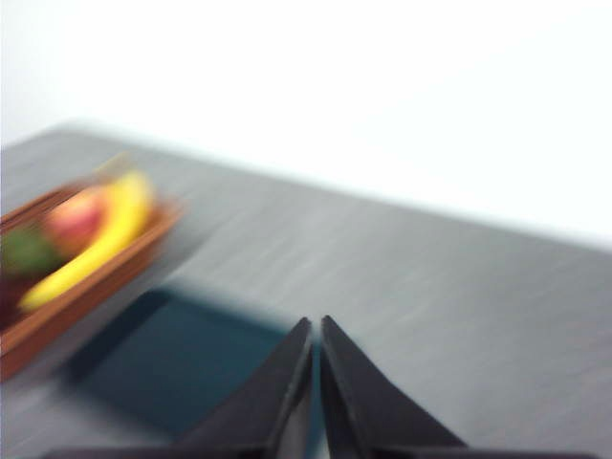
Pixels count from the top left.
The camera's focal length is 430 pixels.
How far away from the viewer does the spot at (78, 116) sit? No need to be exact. 94 cm.
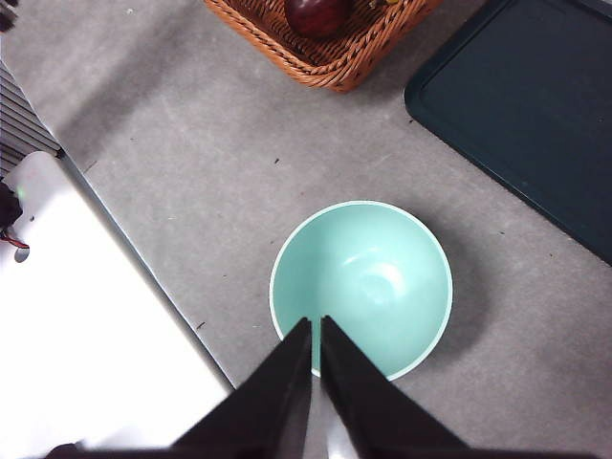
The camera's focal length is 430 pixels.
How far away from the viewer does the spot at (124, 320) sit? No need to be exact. 38 cm.
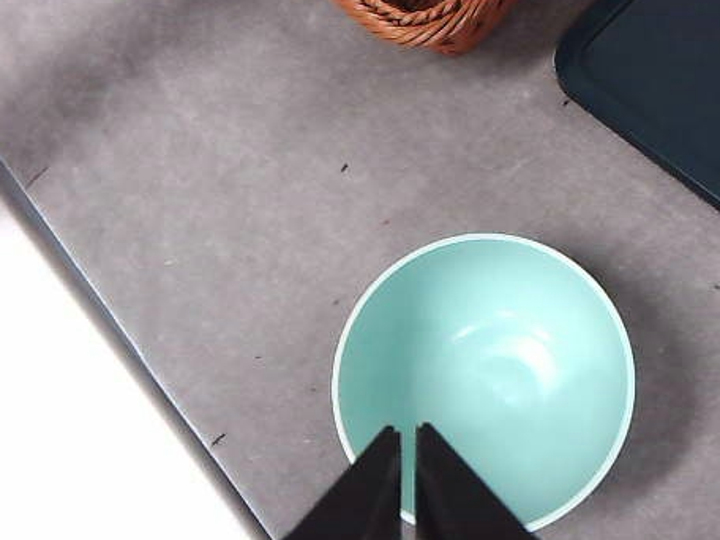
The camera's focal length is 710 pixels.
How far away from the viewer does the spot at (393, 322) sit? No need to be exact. 33 cm.
